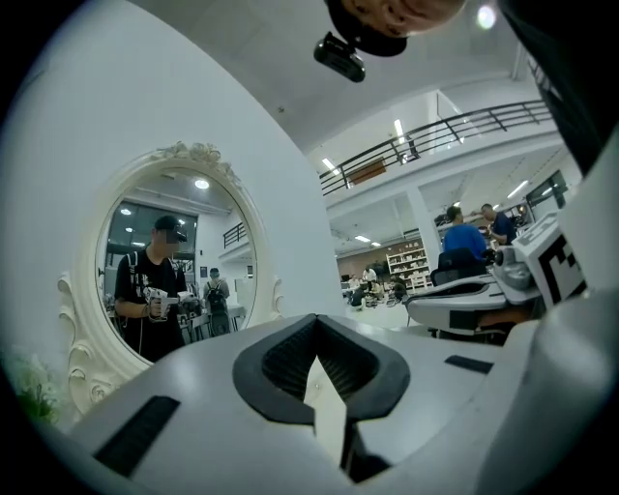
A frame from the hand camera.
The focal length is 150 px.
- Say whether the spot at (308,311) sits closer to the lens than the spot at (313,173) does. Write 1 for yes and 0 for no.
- 1
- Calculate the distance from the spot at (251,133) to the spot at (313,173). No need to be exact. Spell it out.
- sixty-eight centimetres
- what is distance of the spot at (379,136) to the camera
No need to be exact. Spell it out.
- three hundred sixty-nine centimetres
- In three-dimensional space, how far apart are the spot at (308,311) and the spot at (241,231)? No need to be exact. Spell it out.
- forty-two centimetres
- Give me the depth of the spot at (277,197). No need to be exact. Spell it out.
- sixty-three centimetres
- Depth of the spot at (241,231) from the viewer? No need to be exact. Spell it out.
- forty-six centimetres
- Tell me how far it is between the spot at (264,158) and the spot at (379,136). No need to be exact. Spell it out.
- four hundred eighty-nine centimetres
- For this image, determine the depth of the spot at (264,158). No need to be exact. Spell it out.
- sixty-two centimetres
